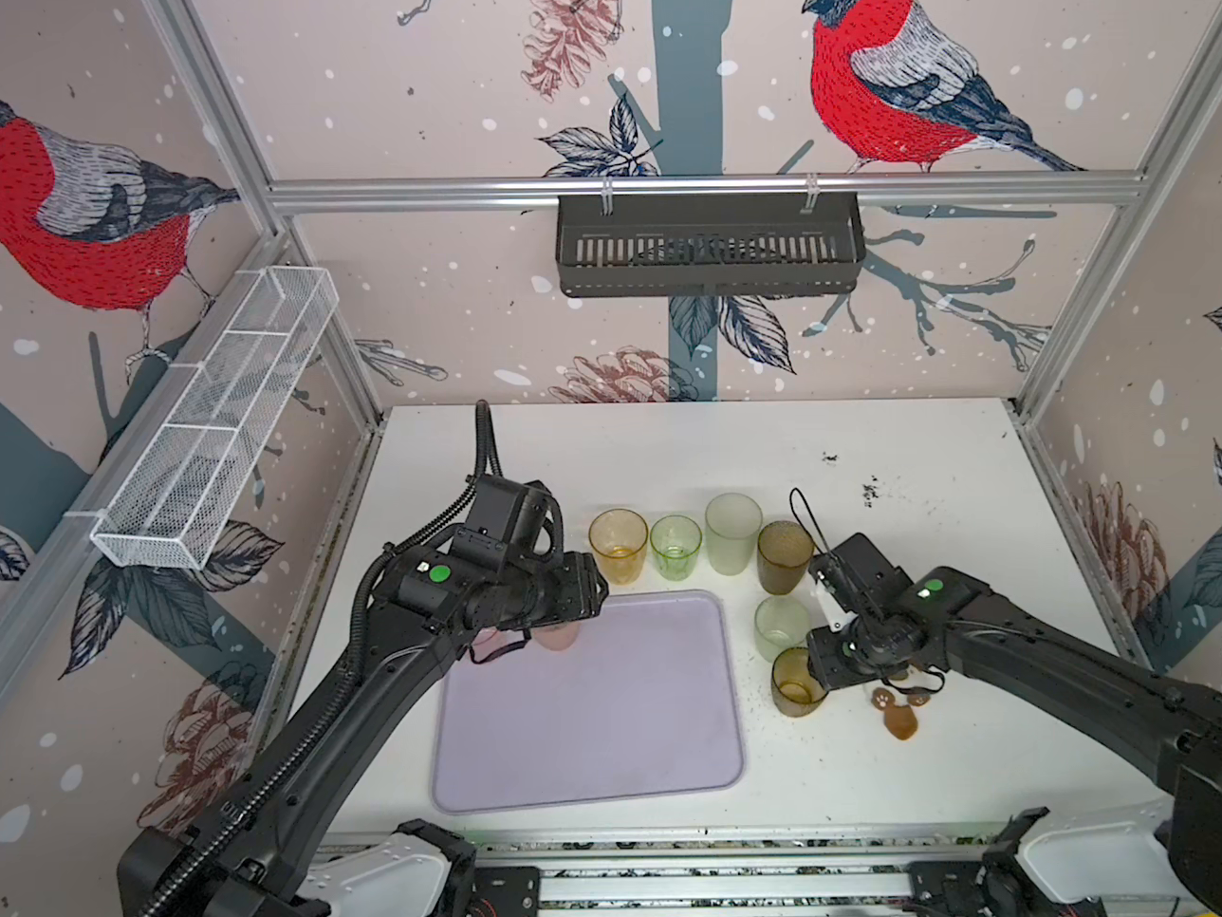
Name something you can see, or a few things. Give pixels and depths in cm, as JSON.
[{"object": "olive amber glass", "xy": [795, 691], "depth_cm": 89.8}, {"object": "small green glass", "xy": [675, 538], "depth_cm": 99.7}, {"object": "black hanging wire basket", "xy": [609, 244], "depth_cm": 95.2}, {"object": "pale green short glass", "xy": [780, 622], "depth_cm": 93.6}, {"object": "lilac plastic tray", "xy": [646, 699], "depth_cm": 89.1}, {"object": "white wire mesh shelf", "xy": [157, 521], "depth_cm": 69.7}]
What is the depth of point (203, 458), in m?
0.75
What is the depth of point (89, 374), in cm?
69.1
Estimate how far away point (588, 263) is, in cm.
93.8
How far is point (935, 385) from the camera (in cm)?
123.4
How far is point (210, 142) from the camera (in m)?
0.86
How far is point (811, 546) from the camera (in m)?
0.93
